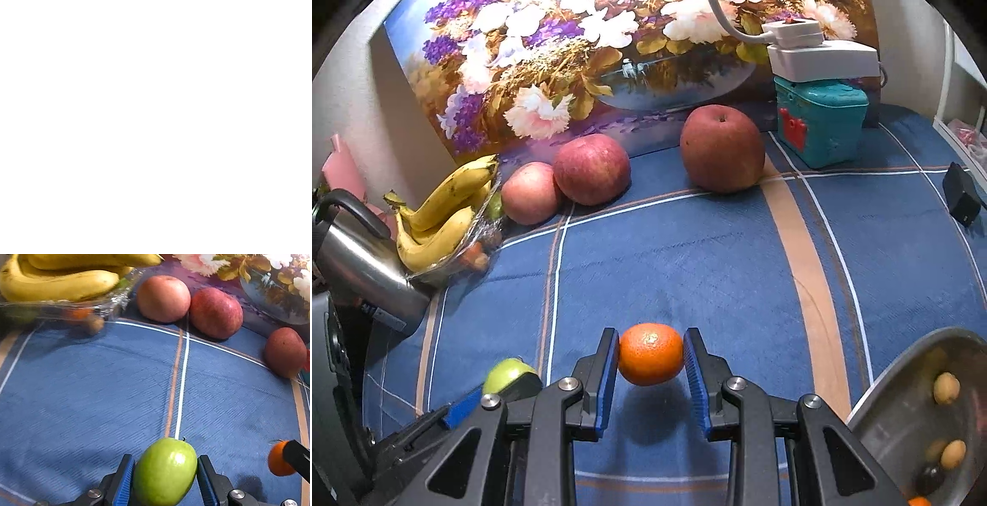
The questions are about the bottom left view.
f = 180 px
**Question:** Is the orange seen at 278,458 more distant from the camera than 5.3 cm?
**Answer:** Yep.

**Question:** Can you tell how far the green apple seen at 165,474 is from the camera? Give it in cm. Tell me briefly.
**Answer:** Depth: 9.1 cm.

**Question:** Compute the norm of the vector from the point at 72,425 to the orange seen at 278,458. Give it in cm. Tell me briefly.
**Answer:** Around 18.0 cm, point to point.

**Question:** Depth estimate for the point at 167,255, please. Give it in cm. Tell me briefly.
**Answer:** Estimated at 22.7 cm.

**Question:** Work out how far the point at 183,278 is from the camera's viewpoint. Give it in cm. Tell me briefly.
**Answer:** About 25.1 cm from the camera.

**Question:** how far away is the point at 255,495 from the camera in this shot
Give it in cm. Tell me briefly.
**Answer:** I'd estimate 14.1 cm.

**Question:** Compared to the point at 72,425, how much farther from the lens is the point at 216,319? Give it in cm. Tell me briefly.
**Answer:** Estimated 7.2 cm.

